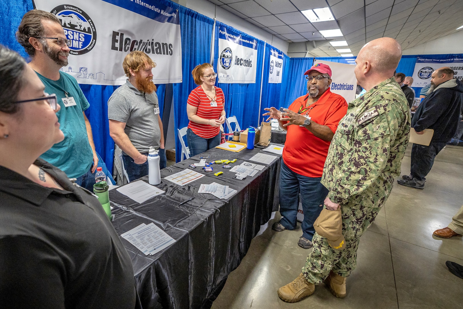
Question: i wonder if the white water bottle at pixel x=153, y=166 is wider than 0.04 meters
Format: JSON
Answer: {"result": true}

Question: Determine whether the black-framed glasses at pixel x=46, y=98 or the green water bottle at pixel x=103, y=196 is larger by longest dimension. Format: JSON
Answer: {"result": "green water bottle"}

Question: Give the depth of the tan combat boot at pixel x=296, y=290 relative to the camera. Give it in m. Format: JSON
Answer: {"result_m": 1.87}

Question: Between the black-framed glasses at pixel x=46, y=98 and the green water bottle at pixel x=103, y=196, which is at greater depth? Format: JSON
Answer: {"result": "green water bottle"}

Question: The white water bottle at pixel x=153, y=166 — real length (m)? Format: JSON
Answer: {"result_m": 0.26}

